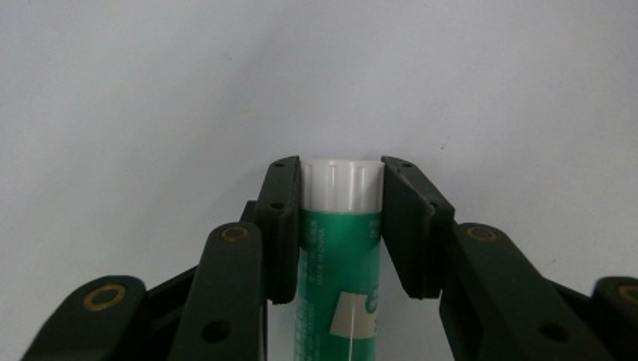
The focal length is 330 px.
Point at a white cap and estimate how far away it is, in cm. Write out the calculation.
Position in the image: (340, 184)
Edges: (303, 185), (382, 187)
Apparent size = √((382 - 303)² + (187 - 185)²) = 79 px
True size ≈ 2.1 cm
Distance = focal length · true size / apparent size = 330 · 2.1 / 79 = 8.8 cm
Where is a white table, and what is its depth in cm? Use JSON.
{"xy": [151, 91], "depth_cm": 11.3}
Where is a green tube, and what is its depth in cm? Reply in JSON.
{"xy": [339, 263], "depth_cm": 8.2}
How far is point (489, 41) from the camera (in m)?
0.108
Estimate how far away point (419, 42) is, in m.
0.109
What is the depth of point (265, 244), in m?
0.073
